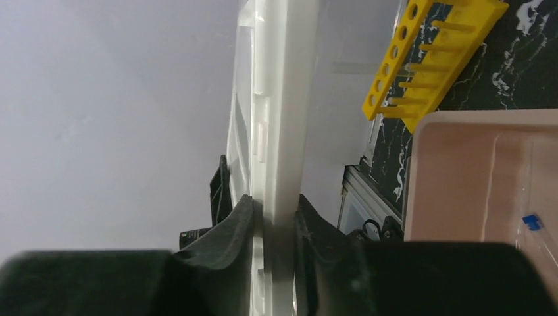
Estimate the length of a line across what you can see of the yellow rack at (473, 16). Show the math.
True size ≈ 11.9 cm
Opposite edges: (395, 31), (457, 76)
Size in the image = sqrt((457 - 395)^2 + (76 - 31)^2) = 77 px
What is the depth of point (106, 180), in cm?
70.1
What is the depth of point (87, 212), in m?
0.727
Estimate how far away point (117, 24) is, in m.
0.565
